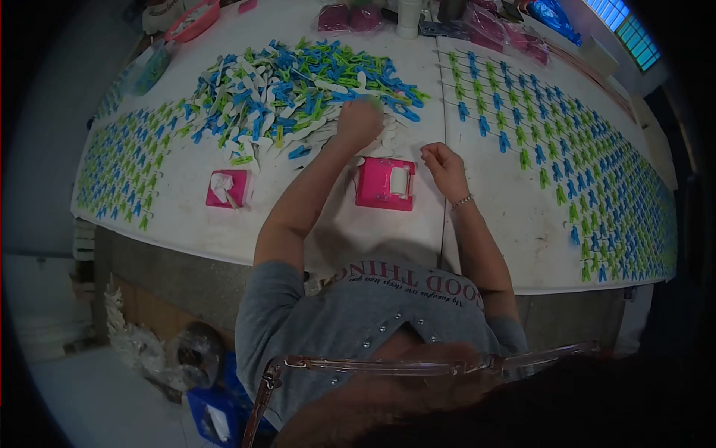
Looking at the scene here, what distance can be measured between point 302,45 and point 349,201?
0.51 meters

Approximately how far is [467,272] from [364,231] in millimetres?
221

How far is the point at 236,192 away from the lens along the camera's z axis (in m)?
0.49

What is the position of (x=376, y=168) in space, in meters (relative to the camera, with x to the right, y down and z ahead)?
(0.045, -0.120, 0.438)

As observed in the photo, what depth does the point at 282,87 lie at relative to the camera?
440 millimetres

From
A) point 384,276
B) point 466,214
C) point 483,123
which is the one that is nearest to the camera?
point 384,276

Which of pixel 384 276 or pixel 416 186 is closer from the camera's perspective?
pixel 384 276

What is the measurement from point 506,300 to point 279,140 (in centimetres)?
56.2

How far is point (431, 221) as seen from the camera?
45.3 centimetres

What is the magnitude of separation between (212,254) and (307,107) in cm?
42.1

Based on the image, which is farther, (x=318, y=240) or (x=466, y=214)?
(x=318, y=240)

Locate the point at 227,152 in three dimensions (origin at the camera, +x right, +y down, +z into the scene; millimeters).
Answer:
(-317, -195, 493)

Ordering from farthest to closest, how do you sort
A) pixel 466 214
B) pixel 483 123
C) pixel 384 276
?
pixel 483 123 → pixel 466 214 → pixel 384 276

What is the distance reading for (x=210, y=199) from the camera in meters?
0.49

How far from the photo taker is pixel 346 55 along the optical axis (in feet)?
1.62

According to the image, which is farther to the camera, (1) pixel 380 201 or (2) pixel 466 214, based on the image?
(1) pixel 380 201

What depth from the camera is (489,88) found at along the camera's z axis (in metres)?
0.45

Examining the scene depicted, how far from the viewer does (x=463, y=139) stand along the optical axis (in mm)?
447

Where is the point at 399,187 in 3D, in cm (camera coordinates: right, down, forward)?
(9.0, -8.3, 43.6)

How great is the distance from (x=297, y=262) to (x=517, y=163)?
1.740 ft

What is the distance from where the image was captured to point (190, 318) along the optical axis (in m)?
1.27

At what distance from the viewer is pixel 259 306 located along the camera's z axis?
229 millimetres

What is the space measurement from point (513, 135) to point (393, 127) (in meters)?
0.31
